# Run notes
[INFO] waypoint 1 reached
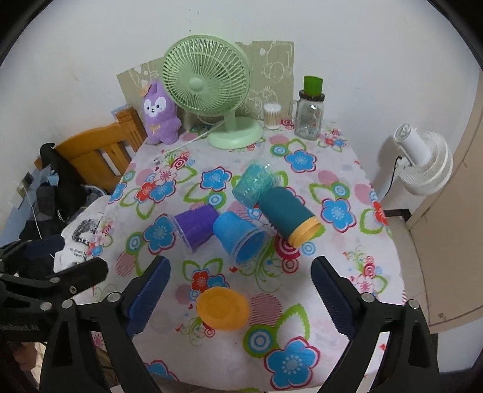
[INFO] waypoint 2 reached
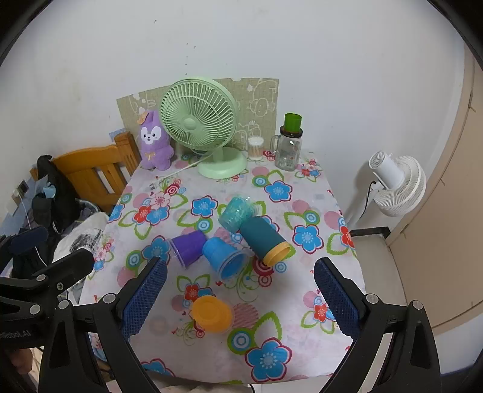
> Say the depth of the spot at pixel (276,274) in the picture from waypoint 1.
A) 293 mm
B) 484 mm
A
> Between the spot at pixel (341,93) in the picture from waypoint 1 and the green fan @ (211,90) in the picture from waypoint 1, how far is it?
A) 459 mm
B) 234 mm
A
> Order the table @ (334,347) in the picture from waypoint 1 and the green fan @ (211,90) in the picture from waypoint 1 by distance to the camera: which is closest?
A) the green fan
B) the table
B
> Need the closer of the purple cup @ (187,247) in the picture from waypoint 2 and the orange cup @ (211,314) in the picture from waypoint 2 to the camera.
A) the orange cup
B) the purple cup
A
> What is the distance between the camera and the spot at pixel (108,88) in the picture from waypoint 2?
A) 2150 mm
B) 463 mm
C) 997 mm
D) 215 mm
B
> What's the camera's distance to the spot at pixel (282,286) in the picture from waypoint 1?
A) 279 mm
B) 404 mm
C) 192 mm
A
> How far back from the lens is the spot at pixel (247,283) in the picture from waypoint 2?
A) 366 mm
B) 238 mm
A
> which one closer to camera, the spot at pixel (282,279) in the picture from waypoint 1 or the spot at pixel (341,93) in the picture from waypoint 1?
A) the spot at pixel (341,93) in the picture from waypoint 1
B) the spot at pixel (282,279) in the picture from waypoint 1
B
